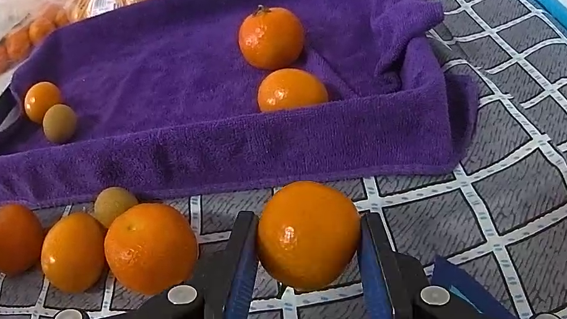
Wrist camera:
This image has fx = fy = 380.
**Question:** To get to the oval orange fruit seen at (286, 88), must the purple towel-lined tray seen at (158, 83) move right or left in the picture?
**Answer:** Right

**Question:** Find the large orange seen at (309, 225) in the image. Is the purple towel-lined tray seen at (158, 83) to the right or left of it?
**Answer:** Left

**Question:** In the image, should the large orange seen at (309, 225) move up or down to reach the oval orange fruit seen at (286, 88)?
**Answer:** Up

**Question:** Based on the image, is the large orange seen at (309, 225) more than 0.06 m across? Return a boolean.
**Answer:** False

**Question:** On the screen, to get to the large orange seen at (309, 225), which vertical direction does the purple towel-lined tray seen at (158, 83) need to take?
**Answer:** Down

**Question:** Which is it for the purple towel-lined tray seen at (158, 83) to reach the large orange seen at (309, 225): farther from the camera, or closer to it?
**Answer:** Closer

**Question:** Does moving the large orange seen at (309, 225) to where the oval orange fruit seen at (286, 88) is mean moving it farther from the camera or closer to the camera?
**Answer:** Farther

